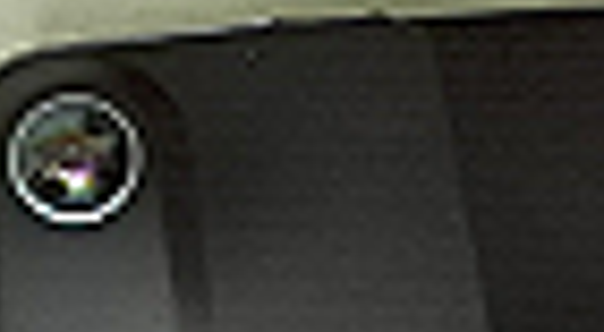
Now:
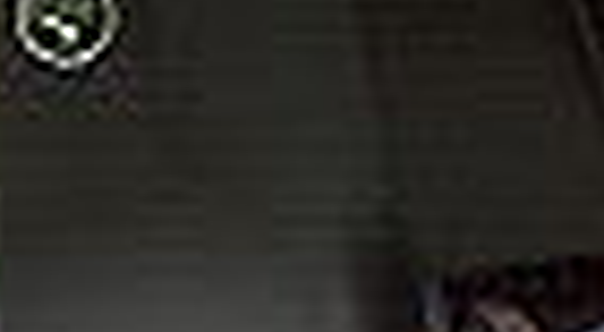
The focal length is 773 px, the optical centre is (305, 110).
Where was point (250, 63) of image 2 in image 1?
[316, 206]
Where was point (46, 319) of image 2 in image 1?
out of view
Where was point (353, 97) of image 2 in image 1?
[448, 251]
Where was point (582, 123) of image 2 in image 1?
out of view
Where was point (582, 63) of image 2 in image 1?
out of view
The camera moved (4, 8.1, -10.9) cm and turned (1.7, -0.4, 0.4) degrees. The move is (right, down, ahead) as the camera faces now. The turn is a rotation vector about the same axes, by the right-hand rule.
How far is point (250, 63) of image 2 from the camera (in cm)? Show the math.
In image 1: (316, 206)
Lens distortion: small
With the camera's turn undone = (316, 206) rotated by (-1.7, 0.4, -0.4) degrees = (322, 229)
Shift in y = 229 - 63 = 166 px
Pixels from centre = 229 - 110 = 119 px
Depth = (focal length * move down - pixels from centre * move ahead) / shift = (773 * 8.1 - 119 * (-10.9)) / 166 = (6261.3 - (-1297.1)) / 166 = 7558.4 / 166 = 45.5 cm
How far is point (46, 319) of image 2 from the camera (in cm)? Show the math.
In image 1: out of view, so can't triangulate
Depth by eye: about 40.1 cm
